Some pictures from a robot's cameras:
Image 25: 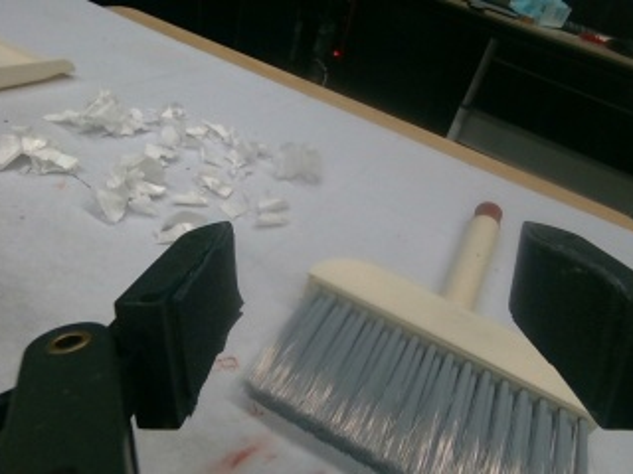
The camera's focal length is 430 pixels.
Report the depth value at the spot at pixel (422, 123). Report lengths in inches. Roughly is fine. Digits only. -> 70
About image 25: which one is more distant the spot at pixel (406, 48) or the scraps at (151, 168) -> spot at pixel (406, 48)
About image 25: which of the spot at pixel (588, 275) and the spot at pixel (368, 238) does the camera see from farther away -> spot at pixel (368, 238)
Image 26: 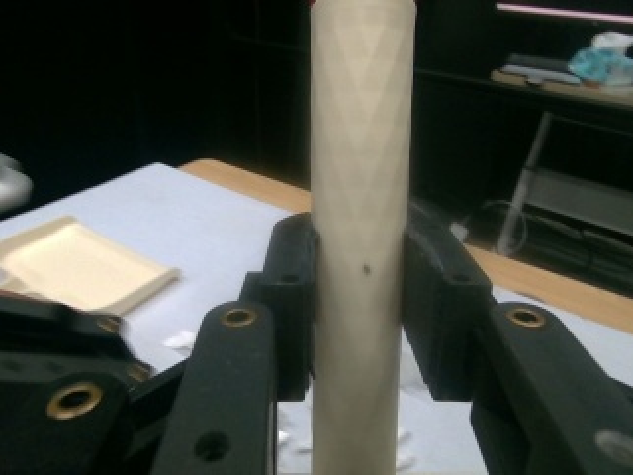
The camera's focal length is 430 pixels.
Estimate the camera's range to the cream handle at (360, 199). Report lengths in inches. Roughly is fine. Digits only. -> 3
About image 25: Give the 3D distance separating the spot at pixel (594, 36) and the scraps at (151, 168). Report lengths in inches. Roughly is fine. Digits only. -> 50
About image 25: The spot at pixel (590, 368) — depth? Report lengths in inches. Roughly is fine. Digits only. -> 3
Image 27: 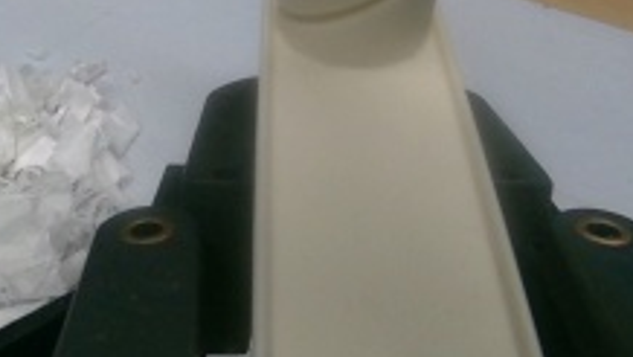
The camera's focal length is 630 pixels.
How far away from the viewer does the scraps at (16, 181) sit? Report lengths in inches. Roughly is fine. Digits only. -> 9
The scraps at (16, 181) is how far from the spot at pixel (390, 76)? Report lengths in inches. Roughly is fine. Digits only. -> 7
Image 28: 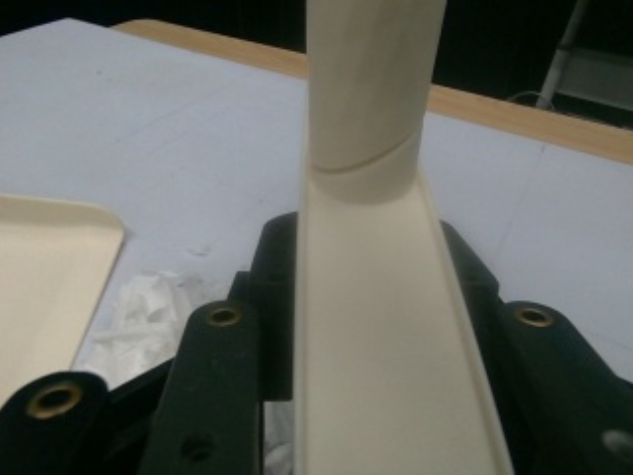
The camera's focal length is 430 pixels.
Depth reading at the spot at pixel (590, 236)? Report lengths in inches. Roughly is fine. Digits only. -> 8
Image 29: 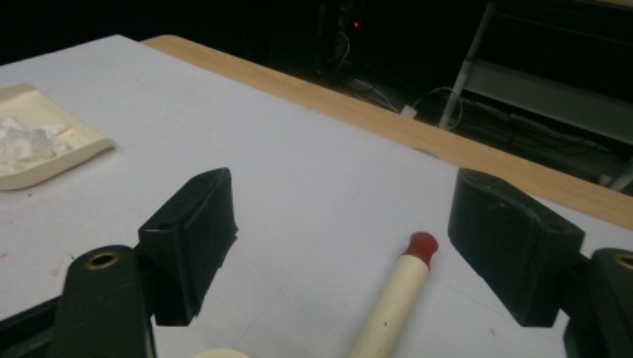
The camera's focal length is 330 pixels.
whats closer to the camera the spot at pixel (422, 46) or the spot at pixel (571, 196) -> spot at pixel (571, 196)
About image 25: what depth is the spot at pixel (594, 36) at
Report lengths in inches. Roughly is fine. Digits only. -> 43
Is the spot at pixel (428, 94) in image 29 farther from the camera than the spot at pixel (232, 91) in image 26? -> Yes
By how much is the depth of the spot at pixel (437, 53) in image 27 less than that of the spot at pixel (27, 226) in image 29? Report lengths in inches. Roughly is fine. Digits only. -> 6
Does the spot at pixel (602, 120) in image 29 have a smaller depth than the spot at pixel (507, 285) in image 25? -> No
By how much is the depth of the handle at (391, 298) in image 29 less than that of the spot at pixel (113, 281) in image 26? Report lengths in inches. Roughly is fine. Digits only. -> 8
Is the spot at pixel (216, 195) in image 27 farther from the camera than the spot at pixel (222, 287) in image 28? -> No
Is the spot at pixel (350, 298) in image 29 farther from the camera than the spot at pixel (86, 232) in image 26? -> No
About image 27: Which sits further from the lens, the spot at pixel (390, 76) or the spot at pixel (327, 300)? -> spot at pixel (390, 76)
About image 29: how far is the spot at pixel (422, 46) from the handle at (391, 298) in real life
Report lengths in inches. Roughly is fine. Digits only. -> 64
